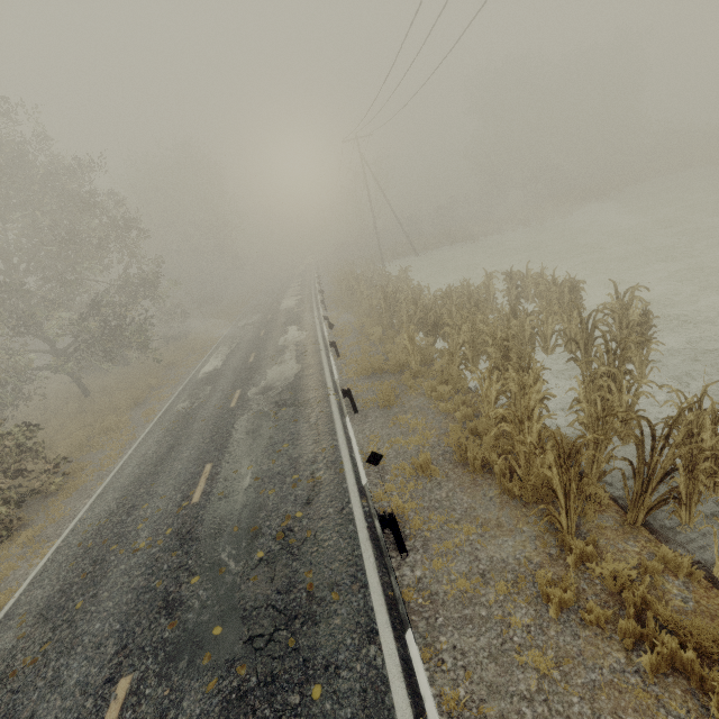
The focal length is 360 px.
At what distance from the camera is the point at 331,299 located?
2853 centimetres

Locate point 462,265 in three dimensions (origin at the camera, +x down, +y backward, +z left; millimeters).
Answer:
(-7392, -28328, -8100)

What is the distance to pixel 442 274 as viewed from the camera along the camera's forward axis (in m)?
27.6

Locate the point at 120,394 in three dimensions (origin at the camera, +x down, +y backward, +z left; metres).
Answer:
(1.87, -19.03, 12.64)

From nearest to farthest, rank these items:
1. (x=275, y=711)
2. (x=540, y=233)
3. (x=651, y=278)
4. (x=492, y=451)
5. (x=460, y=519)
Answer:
(x=275, y=711)
(x=460, y=519)
(x=492, y=451)
(x=651, y=278)
(x=540, y=233)

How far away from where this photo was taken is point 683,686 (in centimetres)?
355

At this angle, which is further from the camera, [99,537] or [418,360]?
[418,360]

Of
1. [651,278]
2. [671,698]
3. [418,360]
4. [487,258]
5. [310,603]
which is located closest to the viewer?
[671,698]

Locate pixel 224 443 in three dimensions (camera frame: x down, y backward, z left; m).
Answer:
(2.47, -10.62, 4.00)

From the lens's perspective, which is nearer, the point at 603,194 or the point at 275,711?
the point at 275,711

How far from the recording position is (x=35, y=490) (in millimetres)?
11039

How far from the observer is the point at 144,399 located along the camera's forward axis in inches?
723

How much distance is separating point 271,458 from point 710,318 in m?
13.0

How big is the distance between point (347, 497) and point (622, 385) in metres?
5.45

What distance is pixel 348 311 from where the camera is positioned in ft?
74.9

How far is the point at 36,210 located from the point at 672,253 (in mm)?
29858

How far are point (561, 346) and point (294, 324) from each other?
53.0 feet

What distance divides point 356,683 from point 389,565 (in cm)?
128

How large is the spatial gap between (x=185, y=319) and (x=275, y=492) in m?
28.1

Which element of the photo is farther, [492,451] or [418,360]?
[418,360]

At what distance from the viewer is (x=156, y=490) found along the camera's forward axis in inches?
368

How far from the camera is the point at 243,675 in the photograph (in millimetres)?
4594
